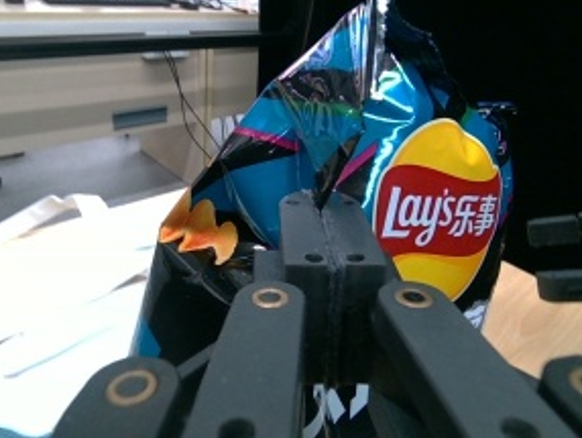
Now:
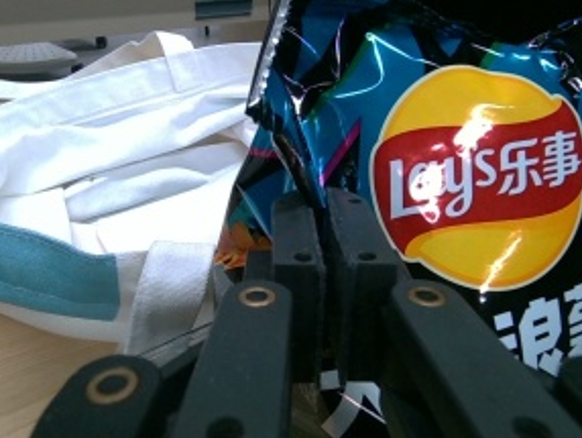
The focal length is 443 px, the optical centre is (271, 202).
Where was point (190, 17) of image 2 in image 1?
[108, 128]
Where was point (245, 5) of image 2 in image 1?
[160, 113]
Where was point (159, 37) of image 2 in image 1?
[79, 202]
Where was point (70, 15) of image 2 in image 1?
out of view
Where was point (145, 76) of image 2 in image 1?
[68, 237]
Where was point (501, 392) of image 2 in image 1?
on the gripper
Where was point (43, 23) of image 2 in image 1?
out of view
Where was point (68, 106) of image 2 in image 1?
out of view
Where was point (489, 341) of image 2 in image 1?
on the gripper
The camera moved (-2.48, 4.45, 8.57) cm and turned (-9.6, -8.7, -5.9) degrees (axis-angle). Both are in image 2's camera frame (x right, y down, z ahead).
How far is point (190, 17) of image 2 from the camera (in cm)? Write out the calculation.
Same point in image 1: (108, 128)
Lens distortion: small
Without the rotation = (108, 128) rotated by (9.6, 8.7, 5.9) degrees = (188, 40)
Shift in y = 40 - 17 = 23 px
Pixels from centre = 40 - 202 = -162 px
Depth = (focal length · move down - pixels from centre · move ahead) / shift = (443 · 4.45 - (-162) · 8.57) / 23 = (1971.35 - (-1388.34)) / 23 = 3359.69 / 23 = 146.1 cm
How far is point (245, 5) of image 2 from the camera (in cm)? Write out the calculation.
Same point in image 1: (160, 113)
Lens distortion: small
Without the rotation = (160, 113) rotated by (9.6, 8.7, 5.9) degrees = (239, 28)
Shift in y = 28 - 5 = 23 px
Pixels from centre = 28 - 202 = -174 px
Depth = (focal length · move down - pixels from centre · move ahead) / shift = (443 · 4.45 - (-174) · 8.57) / 23 = (1971.35 - (-1491.18)) / 23 = 3462.53 / 23 = 150.5 cm
